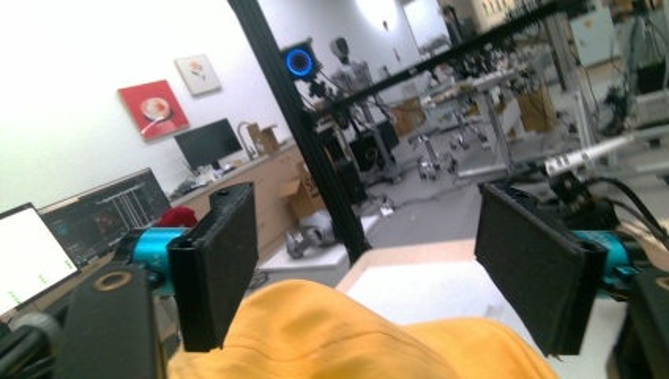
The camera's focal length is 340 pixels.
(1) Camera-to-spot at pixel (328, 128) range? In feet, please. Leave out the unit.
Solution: 12.9
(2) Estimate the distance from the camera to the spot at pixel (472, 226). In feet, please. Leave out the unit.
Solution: 6.9
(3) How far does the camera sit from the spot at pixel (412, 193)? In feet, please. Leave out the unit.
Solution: 10.3
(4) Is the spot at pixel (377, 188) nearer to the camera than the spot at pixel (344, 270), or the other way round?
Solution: spot at pixel (344, 270)
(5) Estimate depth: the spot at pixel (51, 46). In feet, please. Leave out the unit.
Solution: 9.2
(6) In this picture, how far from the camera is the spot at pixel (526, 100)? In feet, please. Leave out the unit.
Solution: 9.8
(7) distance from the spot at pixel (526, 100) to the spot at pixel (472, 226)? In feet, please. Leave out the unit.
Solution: 5.2
